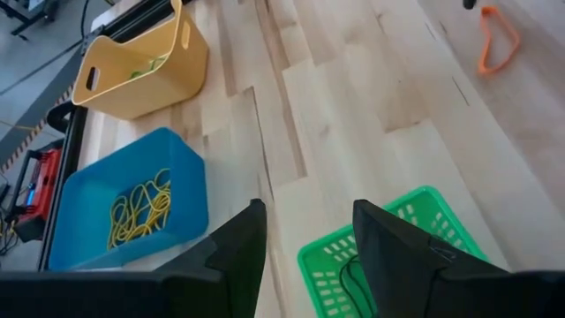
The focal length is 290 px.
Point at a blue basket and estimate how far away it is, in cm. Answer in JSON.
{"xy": [160, 151], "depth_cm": 36.6}
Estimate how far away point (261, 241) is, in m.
0.09
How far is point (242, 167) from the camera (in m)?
0.35
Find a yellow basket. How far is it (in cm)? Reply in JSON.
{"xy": [124, 95], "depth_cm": 40.2}
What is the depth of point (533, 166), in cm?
22.4
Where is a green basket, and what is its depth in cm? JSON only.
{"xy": [420, 207], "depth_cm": 21.0}
